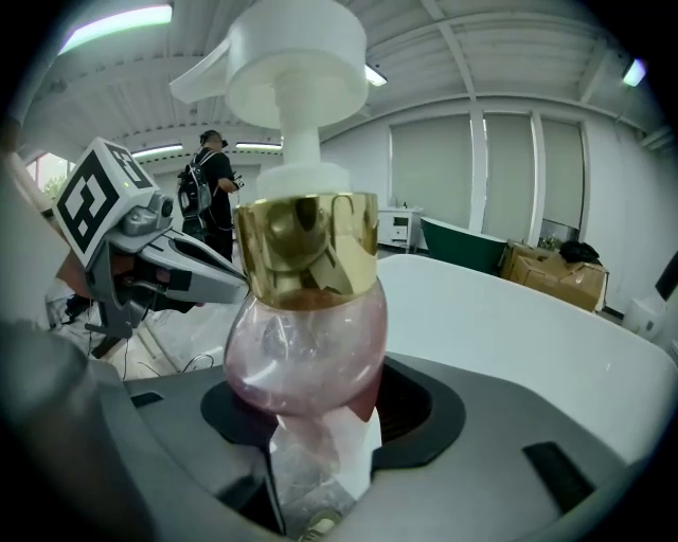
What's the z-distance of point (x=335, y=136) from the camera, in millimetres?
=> ~3334 millimetres.
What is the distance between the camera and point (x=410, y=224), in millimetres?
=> ~2456 millimetres.
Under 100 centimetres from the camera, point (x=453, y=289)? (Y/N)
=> Y.
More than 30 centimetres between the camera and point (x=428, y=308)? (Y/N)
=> Y.
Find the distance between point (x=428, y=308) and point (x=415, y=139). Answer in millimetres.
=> ~3319 millimetres.
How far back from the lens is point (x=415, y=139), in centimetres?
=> ~231 centimetres.
